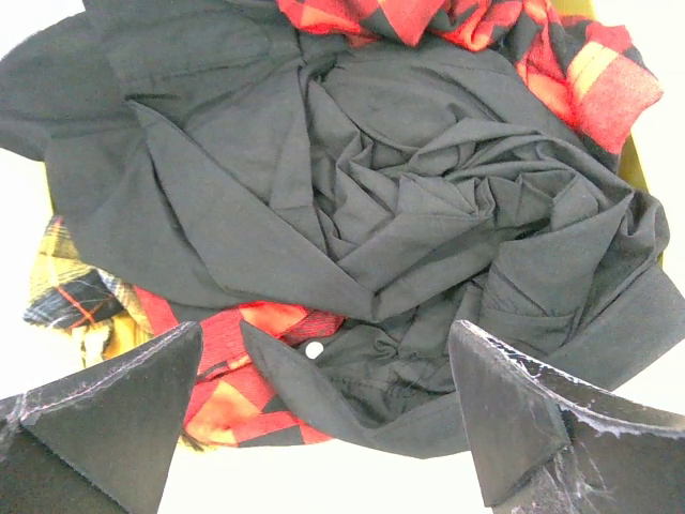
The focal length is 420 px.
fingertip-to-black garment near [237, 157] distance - 144 mm.
